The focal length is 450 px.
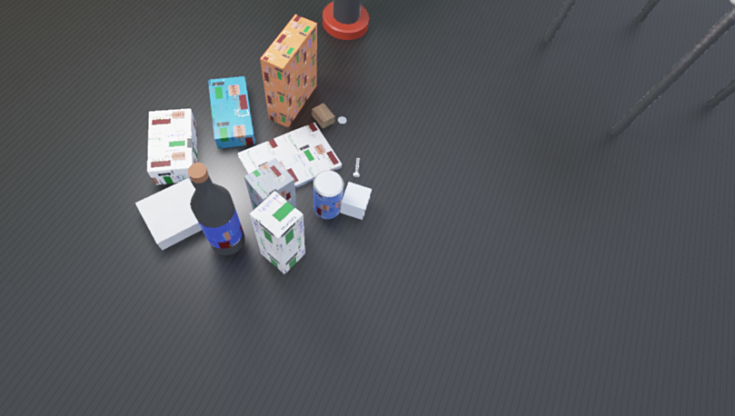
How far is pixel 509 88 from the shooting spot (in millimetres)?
1313

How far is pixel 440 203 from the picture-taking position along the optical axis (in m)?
1.114

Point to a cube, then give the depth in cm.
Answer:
(355,201), 102.9 cm

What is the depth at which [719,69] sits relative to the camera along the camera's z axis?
145.2 cm

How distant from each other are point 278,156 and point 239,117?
13.8cm

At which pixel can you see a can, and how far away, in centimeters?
[327, 193], 95.4 centimeters

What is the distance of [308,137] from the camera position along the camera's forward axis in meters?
1.142

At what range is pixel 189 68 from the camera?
1.217m

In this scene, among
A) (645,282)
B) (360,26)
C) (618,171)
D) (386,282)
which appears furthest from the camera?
(360,26)

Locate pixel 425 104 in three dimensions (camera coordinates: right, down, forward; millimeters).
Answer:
(163, -289, 1251)

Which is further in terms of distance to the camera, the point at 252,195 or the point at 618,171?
the point at 618,171

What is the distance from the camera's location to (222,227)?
34.32 inches

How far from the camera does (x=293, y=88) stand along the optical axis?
1.085 meters

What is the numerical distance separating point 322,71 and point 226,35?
0.296 m

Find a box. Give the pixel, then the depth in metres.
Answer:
(231, 113), 1.116 metres

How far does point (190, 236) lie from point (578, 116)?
1100mm

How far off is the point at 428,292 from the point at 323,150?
43.6 cm

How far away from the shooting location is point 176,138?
41.15 inches

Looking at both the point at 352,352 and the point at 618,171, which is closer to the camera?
the point at 352,352

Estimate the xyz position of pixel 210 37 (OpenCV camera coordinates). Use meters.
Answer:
(-0.446, -0.484, 1.274)
